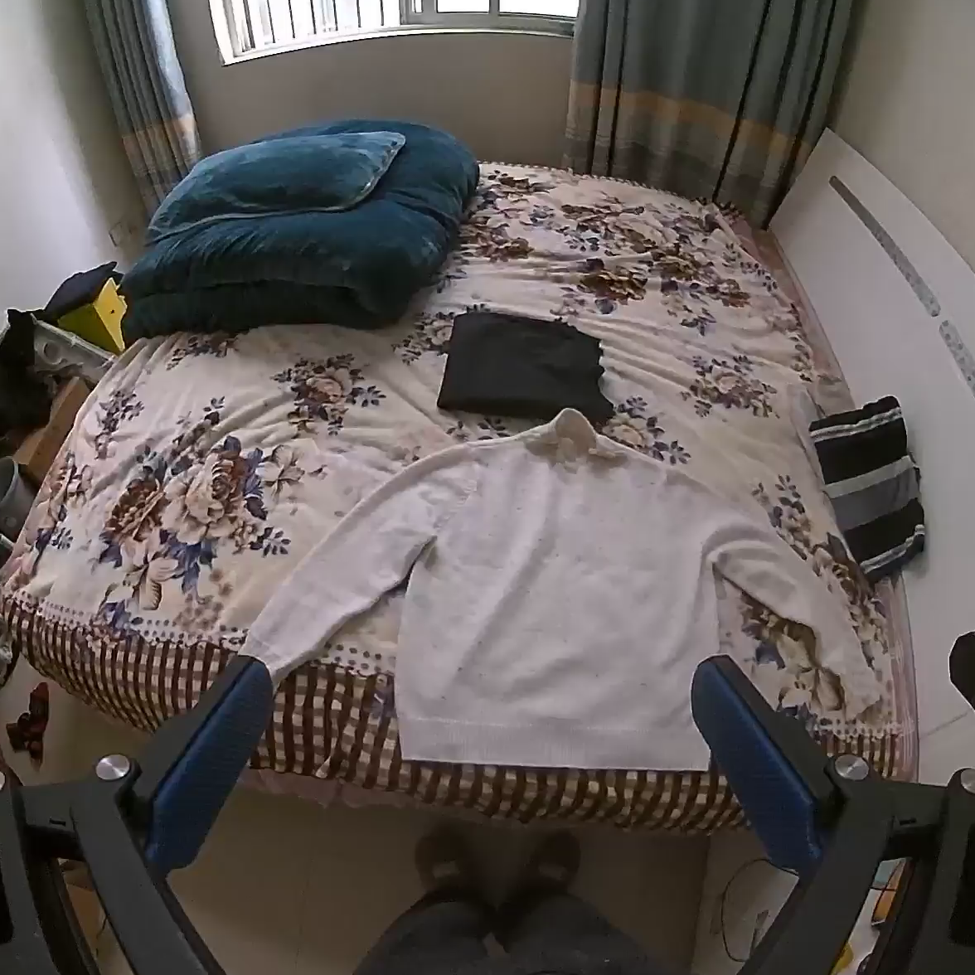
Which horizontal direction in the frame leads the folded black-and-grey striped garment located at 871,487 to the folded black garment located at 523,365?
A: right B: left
B
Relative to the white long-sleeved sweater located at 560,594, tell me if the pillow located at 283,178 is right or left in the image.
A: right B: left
B
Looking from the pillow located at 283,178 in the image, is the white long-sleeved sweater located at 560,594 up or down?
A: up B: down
B
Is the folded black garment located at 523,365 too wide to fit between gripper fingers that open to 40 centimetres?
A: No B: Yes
A
